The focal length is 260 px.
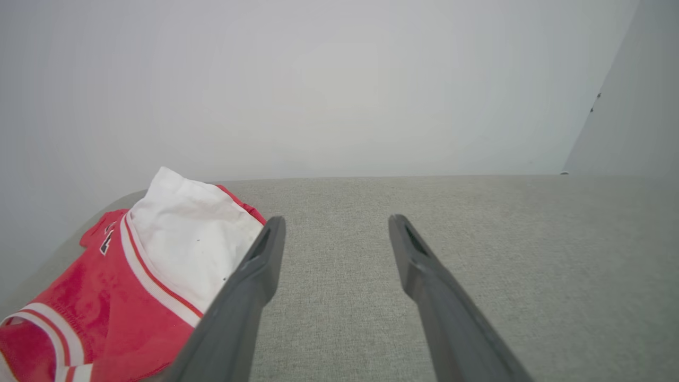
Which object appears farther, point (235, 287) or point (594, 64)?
point (594, 64)

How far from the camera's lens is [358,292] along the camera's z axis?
0.243 m

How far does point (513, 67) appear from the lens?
0.542 metres

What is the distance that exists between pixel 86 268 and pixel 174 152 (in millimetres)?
376

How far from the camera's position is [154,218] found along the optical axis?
22.9 cm

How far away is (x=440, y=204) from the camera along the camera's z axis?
37.1 centimetres

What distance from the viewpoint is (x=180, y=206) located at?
239mm

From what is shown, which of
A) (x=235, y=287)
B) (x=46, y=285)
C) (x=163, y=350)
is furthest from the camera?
(x=46, y=285)

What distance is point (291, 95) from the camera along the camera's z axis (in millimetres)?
531

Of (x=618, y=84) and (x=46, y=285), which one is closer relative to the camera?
(x=46, y=285)

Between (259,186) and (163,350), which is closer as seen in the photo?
(163,350)

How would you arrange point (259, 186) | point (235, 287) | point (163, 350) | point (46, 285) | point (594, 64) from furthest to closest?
point (594, 64), point (259, 186), point (46, 285), point (163, 350), point (235, 287)

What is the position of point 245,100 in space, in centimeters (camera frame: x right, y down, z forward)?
(-18.5, -16.9, 53.0)

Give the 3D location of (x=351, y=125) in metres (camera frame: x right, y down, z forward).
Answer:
(0.032, -0.128, 0.575)

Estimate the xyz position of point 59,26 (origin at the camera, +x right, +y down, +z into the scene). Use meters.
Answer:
(-0.488, -0.277, 0.427)

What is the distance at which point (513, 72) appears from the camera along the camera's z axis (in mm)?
549

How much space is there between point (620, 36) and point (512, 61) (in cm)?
26.3

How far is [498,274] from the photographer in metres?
0.259

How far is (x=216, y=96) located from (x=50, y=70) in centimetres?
31.0

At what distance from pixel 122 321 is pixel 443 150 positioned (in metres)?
0.632

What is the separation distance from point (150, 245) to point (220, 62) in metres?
0.386

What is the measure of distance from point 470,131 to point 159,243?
62.7 cm

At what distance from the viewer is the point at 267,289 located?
84 millimetres
